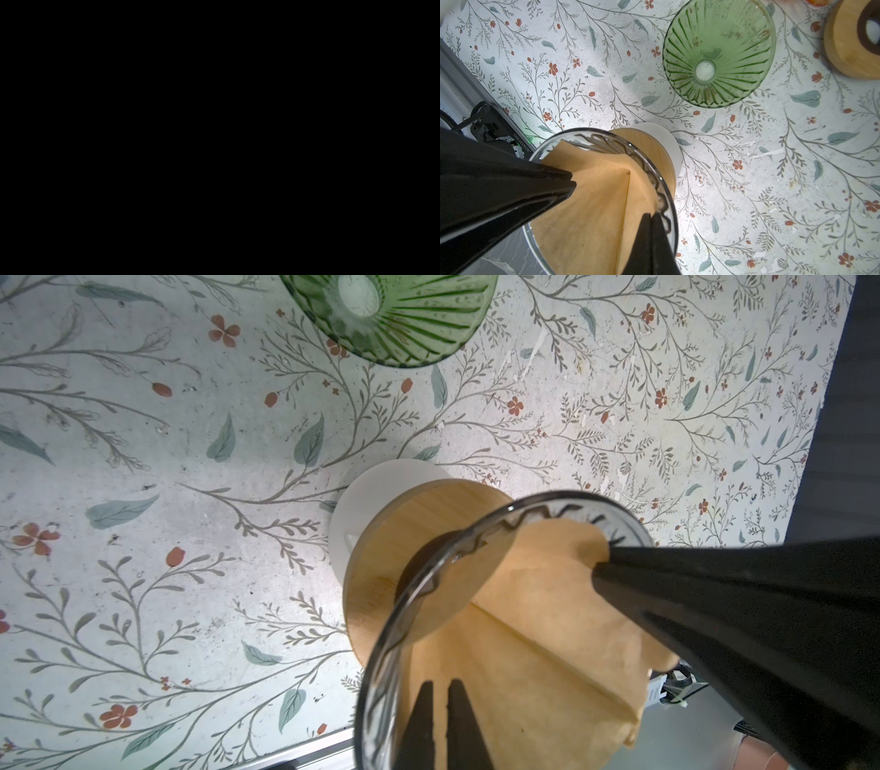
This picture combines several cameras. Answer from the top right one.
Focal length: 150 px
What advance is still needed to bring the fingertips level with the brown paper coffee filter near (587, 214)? Ignoring sideways offset, the brown paper coffee filter near (587, 214) is ahead of the fingertips along the tool axis by 2.3 centimetres.
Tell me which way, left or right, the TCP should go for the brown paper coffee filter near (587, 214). In the photo, the brown paper coffee filter near (587, 214) is found to the left of the gripper.
